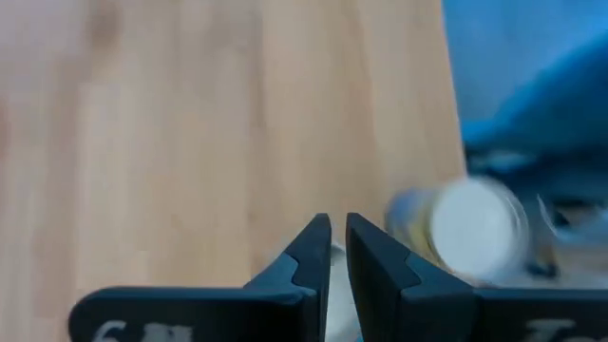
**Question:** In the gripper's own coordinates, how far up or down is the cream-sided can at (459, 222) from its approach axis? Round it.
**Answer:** Move the gripper 4 centimetres down.

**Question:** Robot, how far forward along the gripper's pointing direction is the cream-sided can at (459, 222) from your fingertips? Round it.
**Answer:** 8 centimetres from the fingertips.

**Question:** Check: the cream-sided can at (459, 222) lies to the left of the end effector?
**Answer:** no

